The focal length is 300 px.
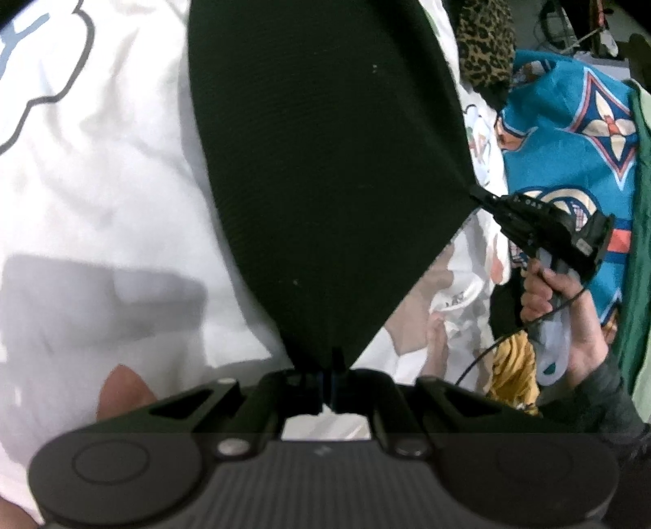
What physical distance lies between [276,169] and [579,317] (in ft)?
1.23

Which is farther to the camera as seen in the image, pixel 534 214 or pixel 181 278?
pixel 534 214

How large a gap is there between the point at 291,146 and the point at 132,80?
3.24 inches

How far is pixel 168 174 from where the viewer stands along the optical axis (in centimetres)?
10.2

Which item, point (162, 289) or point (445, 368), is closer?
point (162, 289)

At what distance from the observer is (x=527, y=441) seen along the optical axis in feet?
0.17

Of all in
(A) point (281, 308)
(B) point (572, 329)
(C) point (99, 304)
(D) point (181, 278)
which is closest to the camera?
(C) point (99, 304)

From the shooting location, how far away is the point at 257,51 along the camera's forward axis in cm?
10.9

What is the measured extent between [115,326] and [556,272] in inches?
16.27

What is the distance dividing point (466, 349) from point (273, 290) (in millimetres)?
328

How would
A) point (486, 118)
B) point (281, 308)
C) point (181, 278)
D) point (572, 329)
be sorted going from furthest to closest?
point (486, 118) → point (572, 329) → point (281, 308) → point (181, 278)

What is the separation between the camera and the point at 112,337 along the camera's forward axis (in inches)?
3.57

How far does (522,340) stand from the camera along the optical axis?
1.545ft

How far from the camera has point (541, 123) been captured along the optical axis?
0.39 metres

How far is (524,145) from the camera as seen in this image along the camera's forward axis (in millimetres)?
427

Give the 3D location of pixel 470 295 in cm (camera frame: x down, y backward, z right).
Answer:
(1.2, -32.3, 17.3)

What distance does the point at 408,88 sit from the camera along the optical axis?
0.19 metres

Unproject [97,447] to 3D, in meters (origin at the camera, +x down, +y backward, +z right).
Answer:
(0.039, -0.049, -0.054)

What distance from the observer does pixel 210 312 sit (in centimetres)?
12.2

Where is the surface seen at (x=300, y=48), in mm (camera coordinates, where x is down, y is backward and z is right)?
(-126, -123, -12)

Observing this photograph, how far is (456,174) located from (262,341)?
240mm

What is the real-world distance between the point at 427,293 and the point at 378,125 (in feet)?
0.51

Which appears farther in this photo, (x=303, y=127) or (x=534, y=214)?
(x=534, y=214)
